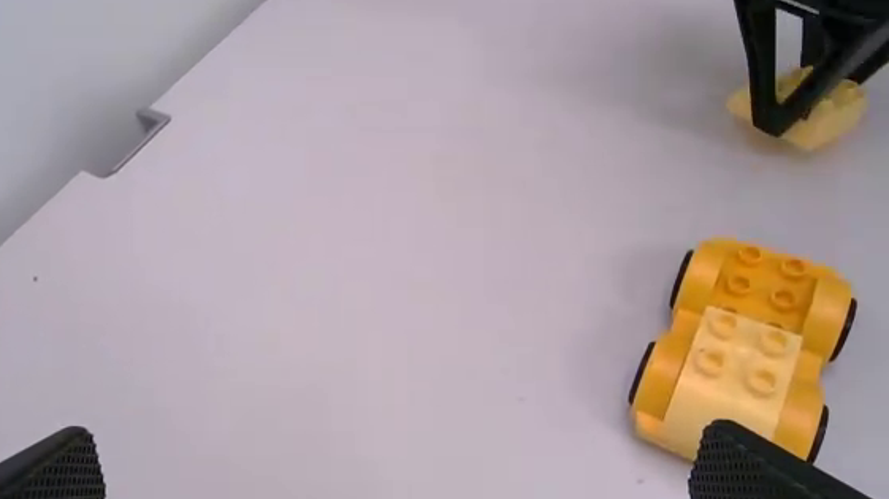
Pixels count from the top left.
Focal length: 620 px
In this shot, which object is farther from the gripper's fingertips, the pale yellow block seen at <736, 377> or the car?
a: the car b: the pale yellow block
a
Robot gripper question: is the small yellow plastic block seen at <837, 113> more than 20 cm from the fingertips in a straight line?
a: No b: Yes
b
